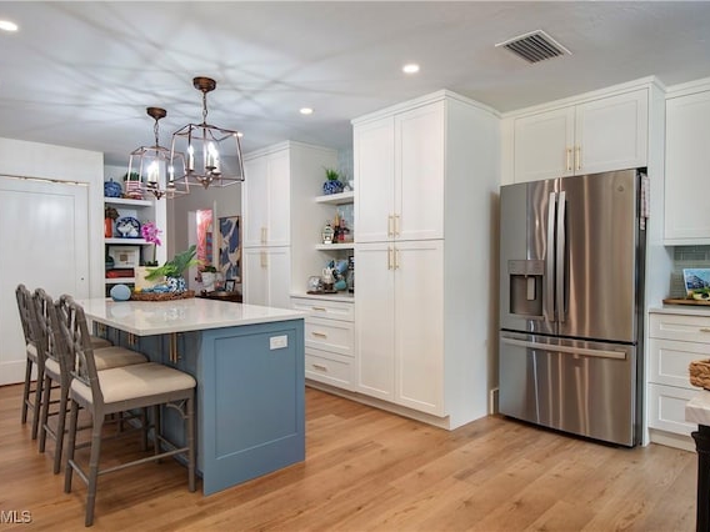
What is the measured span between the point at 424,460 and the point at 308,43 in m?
2.46

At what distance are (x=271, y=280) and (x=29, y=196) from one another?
2489 mm

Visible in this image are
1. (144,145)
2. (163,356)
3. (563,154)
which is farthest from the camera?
(144,145)

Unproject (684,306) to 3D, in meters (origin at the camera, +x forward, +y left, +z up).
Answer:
(3.10, -2.15, -0.27)

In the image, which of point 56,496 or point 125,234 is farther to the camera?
point 125,234

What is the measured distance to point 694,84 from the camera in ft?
9.99

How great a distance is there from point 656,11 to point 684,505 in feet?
7.73

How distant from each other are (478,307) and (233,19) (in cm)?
250

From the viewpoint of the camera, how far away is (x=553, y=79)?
3.00m

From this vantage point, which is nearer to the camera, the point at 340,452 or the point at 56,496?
the point at 56,496

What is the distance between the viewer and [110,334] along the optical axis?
138 inches

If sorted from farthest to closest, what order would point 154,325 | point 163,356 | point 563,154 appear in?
point 563,154 > point 163,356 > point 154,325

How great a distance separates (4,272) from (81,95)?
2.23 meters

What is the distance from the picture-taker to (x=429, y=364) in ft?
10.9

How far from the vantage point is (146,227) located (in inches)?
165

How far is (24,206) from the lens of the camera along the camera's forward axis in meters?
4.47

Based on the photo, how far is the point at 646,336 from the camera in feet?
9.87

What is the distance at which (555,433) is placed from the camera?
3.23 metres

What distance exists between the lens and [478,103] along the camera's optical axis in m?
3.46

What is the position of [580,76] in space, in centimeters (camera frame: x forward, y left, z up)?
(296, -142, 119)

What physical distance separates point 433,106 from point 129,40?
6.34 ft

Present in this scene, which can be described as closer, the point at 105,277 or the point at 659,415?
the point at 659,415

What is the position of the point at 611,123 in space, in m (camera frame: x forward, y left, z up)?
(3.16, -1.71, 0.96)
